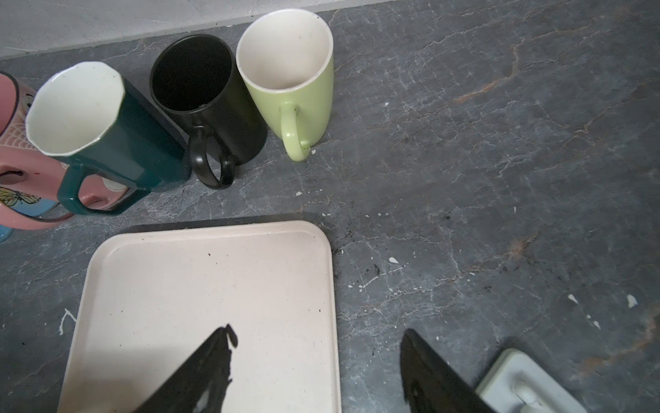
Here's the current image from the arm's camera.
Question: To slide the tray at (170,284) away from the centre of the photo, which side of it should I push, right or left?
Answer: right

Question: Which direction of camera yaw, right or left, would take the green mug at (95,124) farther from the middle of the image?
Answer: right

Question: Reading the camera's view from left to right, is the gripper reached before the green mug?
Answer: no

